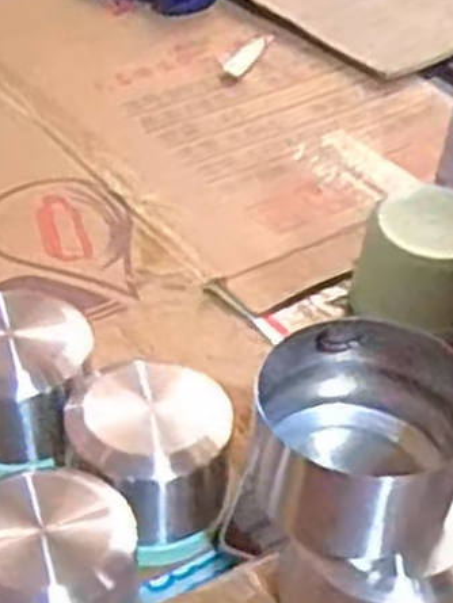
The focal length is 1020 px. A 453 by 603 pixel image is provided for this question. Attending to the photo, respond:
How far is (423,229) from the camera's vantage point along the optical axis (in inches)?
30.35

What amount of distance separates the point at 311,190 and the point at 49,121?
24.8 centimetres

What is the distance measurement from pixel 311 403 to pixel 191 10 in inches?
27.54

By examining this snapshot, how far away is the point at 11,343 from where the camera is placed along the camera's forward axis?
0.611 metres

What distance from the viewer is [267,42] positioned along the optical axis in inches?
43.87

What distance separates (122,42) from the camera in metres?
1.068

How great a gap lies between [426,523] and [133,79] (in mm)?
668

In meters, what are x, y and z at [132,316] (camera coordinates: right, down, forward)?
(-0.073, 0.012, 0.787)

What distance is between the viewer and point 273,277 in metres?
0.839

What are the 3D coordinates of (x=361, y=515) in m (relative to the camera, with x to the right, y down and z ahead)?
(0.061, 0.098, 0.458)

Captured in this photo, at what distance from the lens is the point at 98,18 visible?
3.601 feet

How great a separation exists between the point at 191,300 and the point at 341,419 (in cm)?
28.1

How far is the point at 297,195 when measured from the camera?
93.0cm

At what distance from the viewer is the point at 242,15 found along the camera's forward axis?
1.142 meters

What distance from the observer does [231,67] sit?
107.0 cm

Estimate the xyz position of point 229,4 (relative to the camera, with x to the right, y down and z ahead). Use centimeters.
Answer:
(0.2, -31.8, 114.3)

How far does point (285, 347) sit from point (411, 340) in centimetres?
6.8

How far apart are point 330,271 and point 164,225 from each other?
5.74 inches
